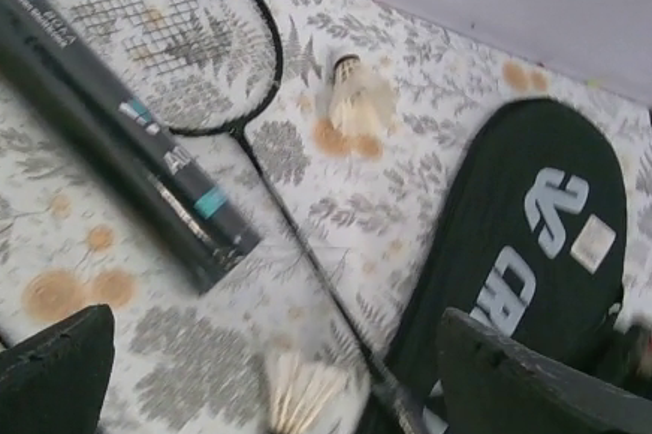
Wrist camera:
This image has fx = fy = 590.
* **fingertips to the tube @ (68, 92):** 310mm
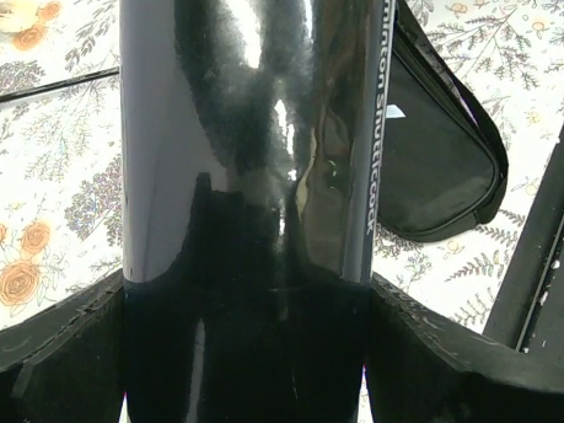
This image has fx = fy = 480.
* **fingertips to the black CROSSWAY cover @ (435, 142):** 261mm
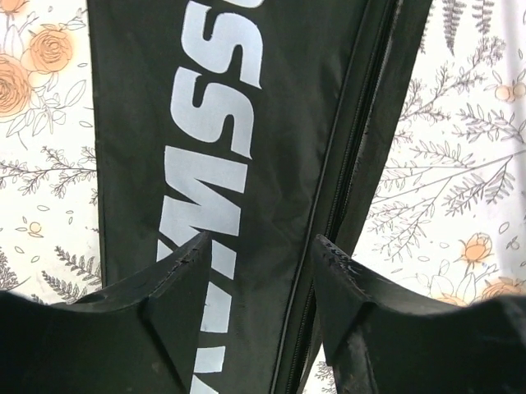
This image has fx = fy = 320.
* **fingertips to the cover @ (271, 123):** 76mm
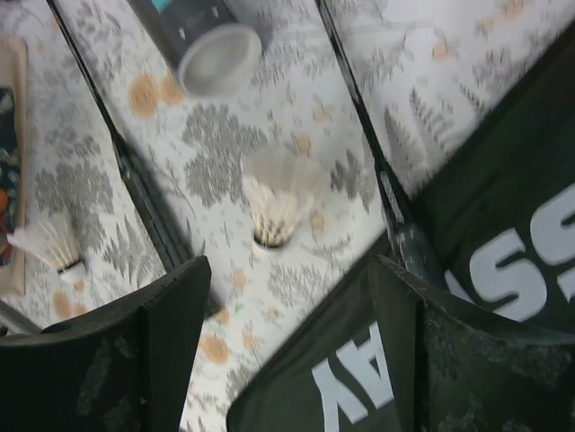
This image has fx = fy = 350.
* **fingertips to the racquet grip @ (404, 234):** 97mm
